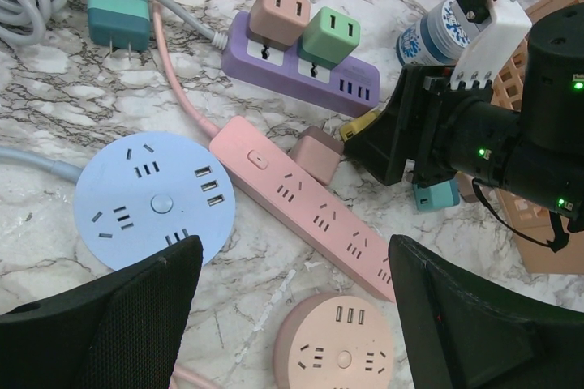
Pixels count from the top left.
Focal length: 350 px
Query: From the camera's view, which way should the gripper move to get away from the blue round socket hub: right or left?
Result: right
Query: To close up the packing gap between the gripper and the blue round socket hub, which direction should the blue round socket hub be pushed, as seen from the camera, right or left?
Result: right
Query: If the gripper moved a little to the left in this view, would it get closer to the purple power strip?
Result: no
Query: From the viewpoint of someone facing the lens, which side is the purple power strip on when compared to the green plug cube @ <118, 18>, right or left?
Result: left
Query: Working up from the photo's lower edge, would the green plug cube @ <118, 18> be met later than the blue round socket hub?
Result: yes
